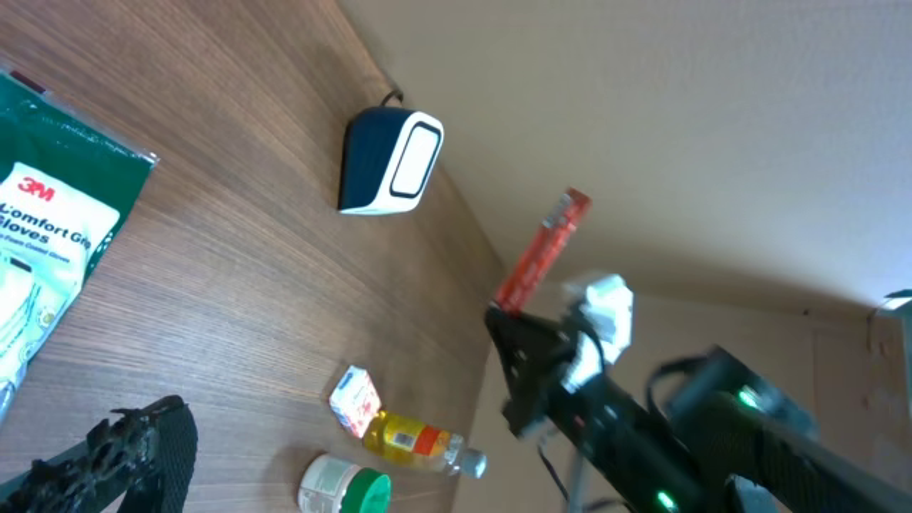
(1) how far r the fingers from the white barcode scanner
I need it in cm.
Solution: The gap is 40.4 centimeters.
